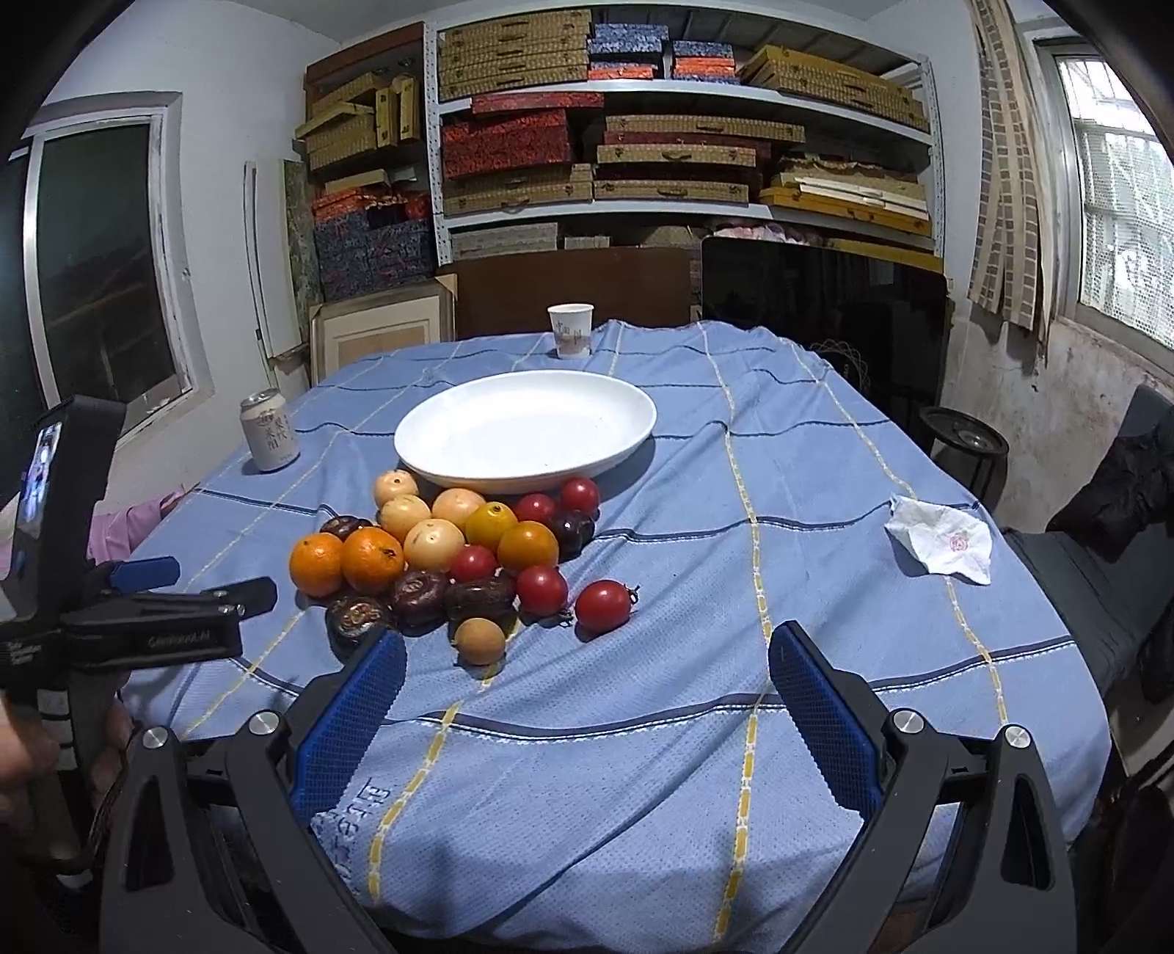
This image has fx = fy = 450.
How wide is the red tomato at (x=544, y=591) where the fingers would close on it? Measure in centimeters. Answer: 3.0 centimeters
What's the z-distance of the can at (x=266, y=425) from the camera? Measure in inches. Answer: 16.7 inches
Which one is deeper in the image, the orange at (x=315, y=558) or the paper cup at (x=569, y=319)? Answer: the paper cup
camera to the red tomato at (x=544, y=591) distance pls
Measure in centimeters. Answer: 25.5 centimeters
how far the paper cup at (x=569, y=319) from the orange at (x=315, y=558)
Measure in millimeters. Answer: 538 millimeters
